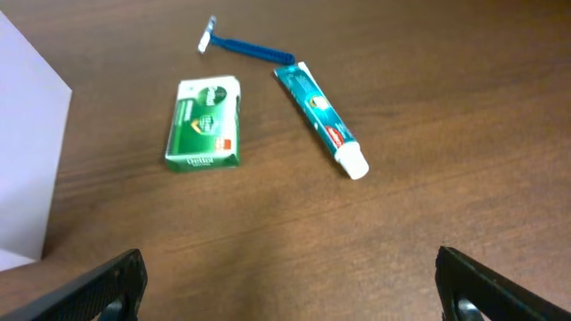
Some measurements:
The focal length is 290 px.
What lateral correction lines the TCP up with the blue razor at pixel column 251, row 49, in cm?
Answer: left: 3.8
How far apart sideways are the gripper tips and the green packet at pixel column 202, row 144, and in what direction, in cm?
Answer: left: 6.5
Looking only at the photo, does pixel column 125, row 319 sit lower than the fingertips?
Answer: yes
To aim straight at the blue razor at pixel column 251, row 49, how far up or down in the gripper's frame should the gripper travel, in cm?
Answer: up: 4.9
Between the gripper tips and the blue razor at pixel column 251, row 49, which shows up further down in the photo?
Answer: the gripper tips
